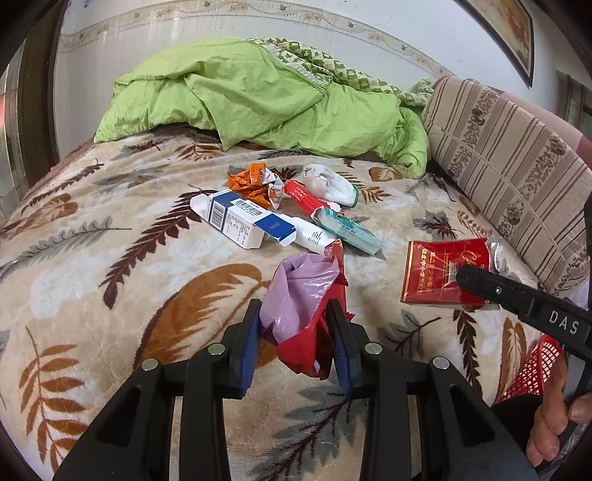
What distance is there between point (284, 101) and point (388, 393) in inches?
25.00

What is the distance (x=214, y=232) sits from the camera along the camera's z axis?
26.4 cm

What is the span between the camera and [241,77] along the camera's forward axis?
0.443m

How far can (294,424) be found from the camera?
0.119 m

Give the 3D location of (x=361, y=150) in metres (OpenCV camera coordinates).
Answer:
(0.200, -0.292, 0.627)

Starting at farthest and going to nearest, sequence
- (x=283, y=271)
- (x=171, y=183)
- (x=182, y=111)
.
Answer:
(x=182, y=111) → (x=171, y=183) → (x=283, y=271)

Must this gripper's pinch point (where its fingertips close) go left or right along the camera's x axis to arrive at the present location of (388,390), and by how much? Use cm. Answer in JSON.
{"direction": "right", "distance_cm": 2.8}

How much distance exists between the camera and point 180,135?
504 millimetres

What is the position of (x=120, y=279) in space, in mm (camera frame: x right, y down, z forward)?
(-172, 33, 175)

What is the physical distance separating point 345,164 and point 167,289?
1.765ft

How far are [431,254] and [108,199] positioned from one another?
16.98 inches

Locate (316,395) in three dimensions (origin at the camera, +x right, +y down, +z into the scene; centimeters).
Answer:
(1.6, 10.7, 13.8)

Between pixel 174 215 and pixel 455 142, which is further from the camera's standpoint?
pixel 455 142

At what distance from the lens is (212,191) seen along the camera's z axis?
0.331m

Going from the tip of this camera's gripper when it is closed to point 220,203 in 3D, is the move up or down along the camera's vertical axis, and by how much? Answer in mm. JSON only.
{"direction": "up", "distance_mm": 86}

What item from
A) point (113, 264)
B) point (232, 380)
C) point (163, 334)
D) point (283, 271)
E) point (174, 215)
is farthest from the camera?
point (174, 215)

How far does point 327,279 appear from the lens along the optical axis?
10.0cm

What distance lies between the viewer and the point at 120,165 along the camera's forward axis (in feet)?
1.179

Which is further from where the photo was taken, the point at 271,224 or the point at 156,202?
the point at 156,202

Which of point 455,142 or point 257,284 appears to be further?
point 455,142

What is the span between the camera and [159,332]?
0.149 metres

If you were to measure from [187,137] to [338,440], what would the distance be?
0.655 metres

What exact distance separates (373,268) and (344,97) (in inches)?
24.02

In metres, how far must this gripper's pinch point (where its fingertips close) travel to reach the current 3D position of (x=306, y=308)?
0.042

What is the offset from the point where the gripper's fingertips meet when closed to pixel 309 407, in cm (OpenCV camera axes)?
(1.0, 7.8, 0.0)

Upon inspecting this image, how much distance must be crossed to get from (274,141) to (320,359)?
57.8 cm

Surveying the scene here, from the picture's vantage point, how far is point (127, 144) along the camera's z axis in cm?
44.3
